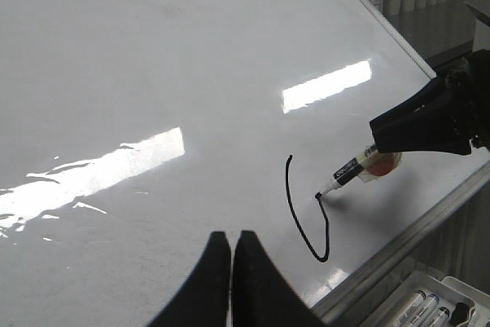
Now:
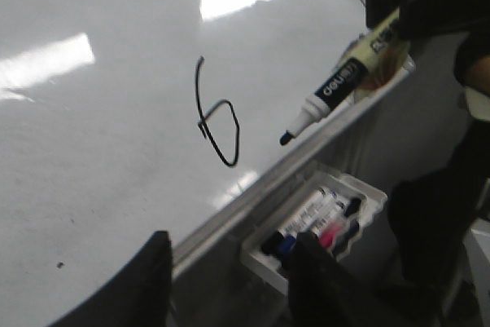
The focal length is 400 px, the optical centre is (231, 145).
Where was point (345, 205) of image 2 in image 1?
[450, 311]
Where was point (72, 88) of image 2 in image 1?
[181, 186]
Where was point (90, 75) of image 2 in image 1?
[195, 174]
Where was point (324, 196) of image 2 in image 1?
[425, 299]
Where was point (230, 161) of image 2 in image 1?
[321, 255]
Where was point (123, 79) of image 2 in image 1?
[222, 177]
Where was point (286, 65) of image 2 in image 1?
hidden
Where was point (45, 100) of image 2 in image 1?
[160, 197]
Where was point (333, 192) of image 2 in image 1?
[435, 295]
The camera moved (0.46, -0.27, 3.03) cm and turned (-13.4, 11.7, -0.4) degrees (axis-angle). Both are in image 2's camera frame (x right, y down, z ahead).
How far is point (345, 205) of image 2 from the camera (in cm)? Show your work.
Match in image 1: (450, 311)
Lens distortion: small
Without the rotation = (450, 311) rotated by (13.4, -11.7, 0.4) degrees = (343, 202)
Shift in y = 202 - 205 = -3 px, too small to triangulate
Depth ≈ 56.5 cm
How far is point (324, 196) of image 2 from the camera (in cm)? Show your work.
Match in image 1: (425, 299)
Lens distortion: small
Without the rotation = (425, 299) rotated by (13.4, -11.7, 0.4) degrees = (323, 193)
Shift in y = 193 - 196 = -3 px, too small to triangulate
Depth ≈ 57.8 cm
